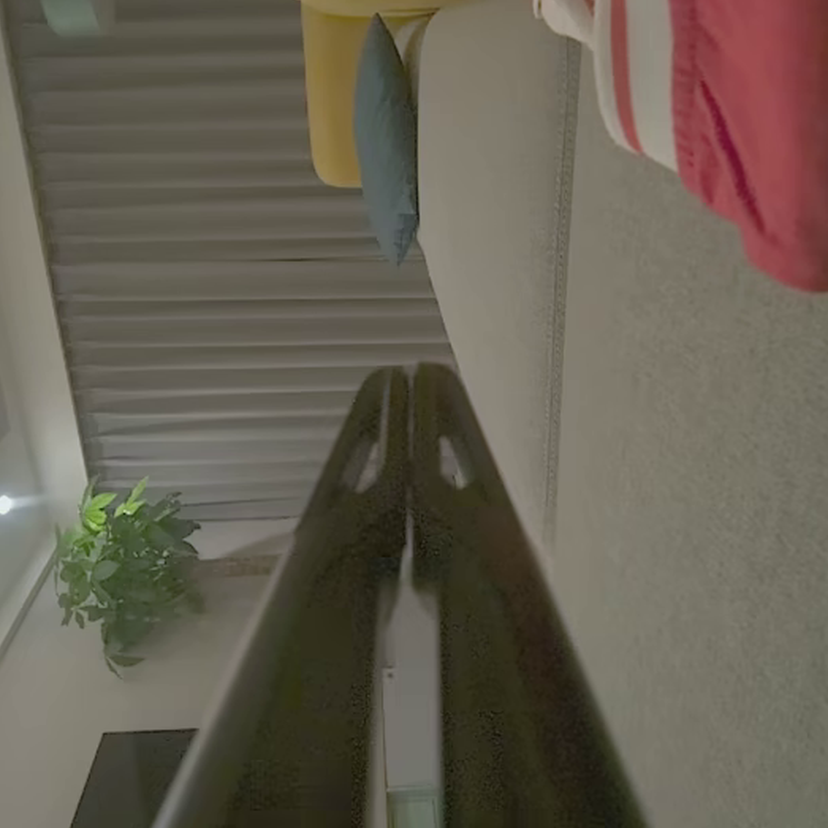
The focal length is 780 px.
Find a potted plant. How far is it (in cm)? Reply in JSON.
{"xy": [127, 565], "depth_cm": 351.8}
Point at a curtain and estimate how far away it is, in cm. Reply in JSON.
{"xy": [212, 252], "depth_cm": 393.0}
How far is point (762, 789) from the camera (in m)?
0.227
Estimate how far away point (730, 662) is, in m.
0.242
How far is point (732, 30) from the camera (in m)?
0.133
